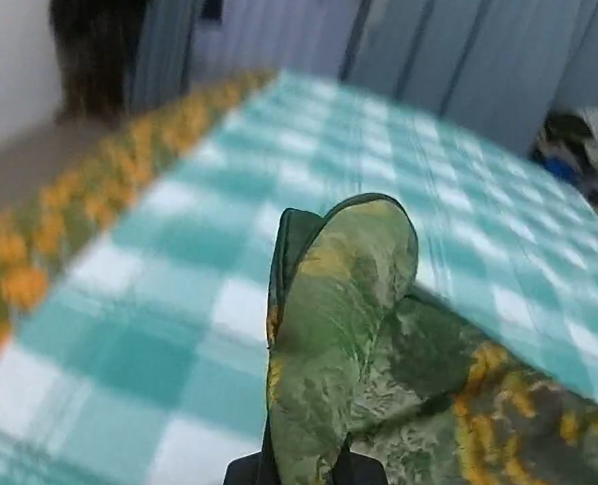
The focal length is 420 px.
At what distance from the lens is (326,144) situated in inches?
33.26

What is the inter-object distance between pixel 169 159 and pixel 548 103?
205.9 centimetres

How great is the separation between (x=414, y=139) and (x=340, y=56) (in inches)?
81.73

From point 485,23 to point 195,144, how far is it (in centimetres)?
195.7

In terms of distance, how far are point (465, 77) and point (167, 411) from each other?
2.293m

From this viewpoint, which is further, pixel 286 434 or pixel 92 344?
pixel 92 344

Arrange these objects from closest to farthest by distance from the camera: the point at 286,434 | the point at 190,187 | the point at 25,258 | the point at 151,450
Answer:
the point at 286,434, the point at 151,450, the point at 25,258, the point at 190,187

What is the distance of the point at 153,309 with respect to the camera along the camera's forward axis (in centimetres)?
36.5

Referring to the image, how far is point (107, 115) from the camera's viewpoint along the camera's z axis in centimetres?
226.7

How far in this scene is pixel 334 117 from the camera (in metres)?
1.034

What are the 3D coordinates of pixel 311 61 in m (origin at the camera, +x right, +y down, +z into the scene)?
(0.088, -1.371, 2.916)

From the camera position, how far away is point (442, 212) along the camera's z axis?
0.734 meters

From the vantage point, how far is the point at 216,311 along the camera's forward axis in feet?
1.263

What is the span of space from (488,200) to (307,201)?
19.54 inches

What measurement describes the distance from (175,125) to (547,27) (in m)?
2.047

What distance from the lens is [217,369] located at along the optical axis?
0.331 meters

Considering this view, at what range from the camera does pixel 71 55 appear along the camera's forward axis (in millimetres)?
1929

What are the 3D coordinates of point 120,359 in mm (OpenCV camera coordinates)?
(-148, 92, 311)

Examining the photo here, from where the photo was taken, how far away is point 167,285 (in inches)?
15.57

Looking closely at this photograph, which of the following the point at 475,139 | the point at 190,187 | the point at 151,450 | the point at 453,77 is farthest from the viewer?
the point at 453,77

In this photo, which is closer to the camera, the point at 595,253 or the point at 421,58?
the point at 595,253

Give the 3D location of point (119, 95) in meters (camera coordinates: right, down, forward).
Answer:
(-1.061, -0.923, 2.239)

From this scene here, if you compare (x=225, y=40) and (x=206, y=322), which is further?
(x=225, y=40)
